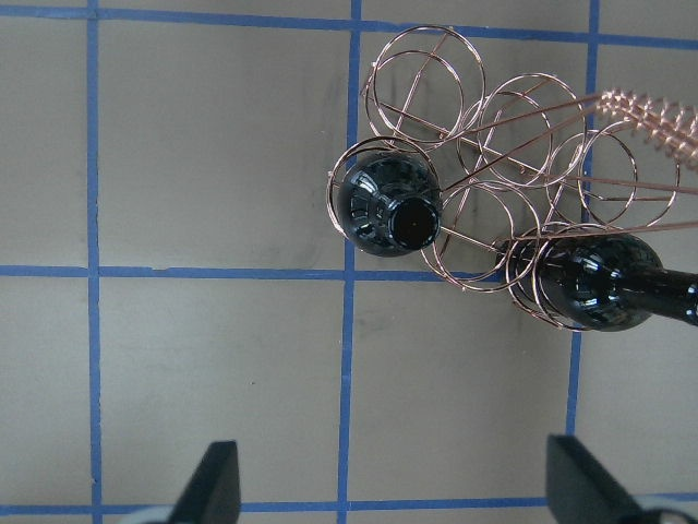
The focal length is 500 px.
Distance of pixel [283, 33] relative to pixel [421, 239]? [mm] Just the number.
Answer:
320
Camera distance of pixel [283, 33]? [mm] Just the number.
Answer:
472
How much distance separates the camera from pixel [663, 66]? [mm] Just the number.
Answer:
501
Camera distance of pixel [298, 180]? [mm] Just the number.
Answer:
485
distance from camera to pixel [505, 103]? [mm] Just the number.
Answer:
494
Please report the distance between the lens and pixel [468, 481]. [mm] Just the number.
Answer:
526
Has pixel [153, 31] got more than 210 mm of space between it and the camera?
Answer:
Yep.
